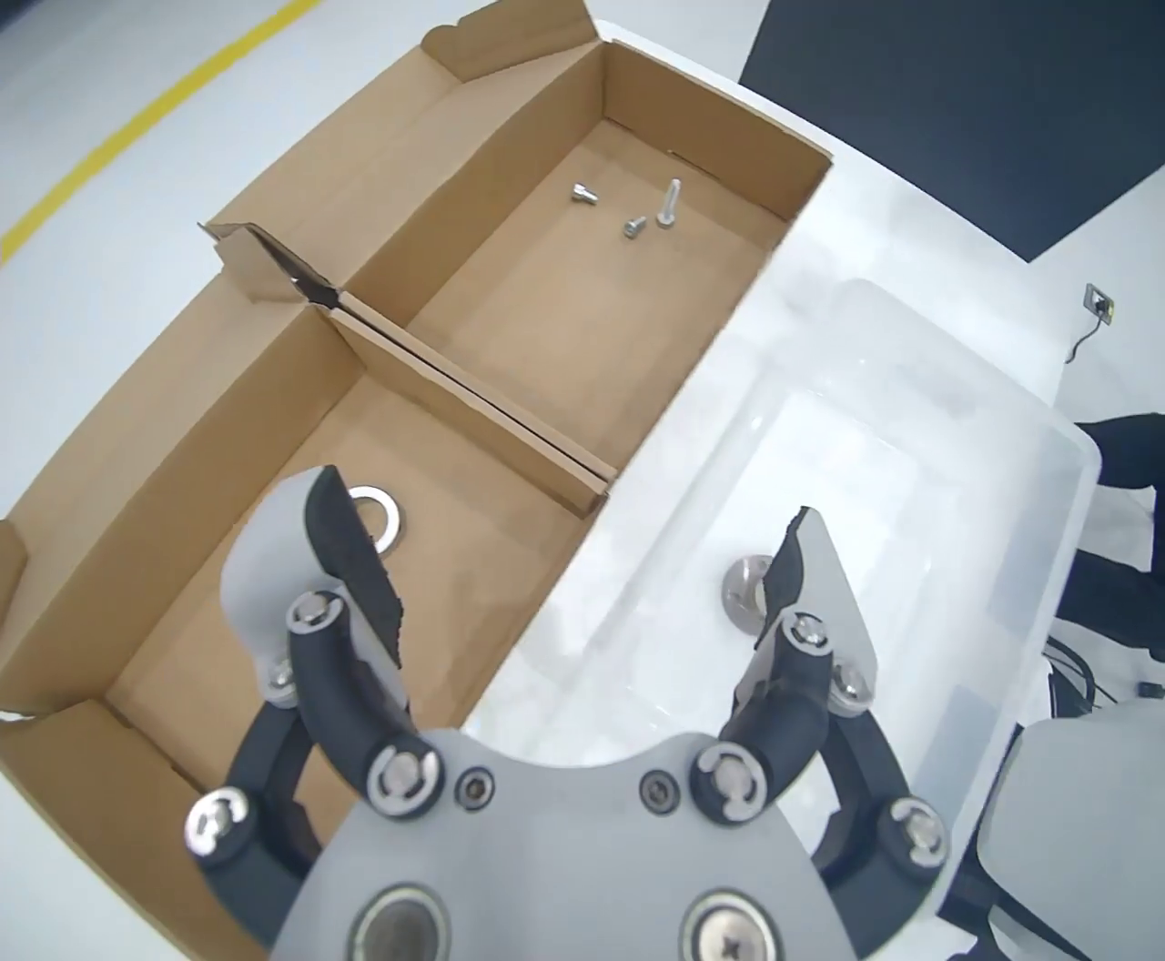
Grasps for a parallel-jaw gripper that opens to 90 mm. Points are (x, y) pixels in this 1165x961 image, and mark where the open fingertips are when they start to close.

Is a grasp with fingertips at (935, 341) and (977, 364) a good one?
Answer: No

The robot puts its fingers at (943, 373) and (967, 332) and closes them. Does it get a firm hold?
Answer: Yes

